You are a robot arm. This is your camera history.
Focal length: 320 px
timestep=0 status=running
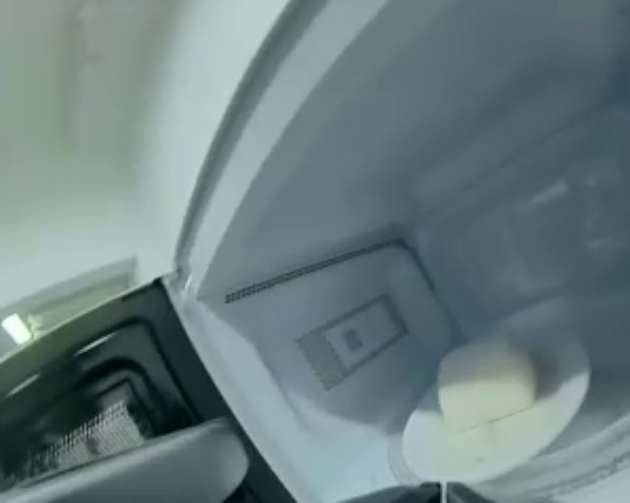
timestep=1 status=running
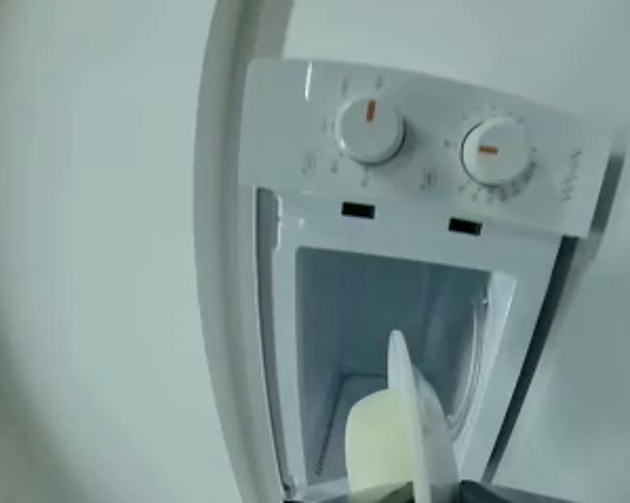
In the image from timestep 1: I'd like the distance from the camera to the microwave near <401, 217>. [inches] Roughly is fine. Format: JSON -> {"answer_in": 9}
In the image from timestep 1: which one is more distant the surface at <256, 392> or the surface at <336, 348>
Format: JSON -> {"answer": "surface at <256, 392>"}
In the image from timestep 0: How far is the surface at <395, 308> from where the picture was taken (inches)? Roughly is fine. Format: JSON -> {"answer_in": 14}
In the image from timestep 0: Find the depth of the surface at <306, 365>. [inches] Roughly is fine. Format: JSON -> {"answer_in": 11}
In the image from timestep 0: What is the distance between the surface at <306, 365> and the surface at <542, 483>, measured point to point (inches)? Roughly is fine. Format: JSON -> {"answer_in": 8}
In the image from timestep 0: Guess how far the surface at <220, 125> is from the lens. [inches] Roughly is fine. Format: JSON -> {"answer_in": 6}
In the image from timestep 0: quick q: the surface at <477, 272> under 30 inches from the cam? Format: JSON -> {"answer": true}
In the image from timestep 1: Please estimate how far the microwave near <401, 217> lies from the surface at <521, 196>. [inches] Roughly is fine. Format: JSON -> {"answer_in": 3}
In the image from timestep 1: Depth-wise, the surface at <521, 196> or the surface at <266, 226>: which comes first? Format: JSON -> {"answer": "surface at <521, 196>"}
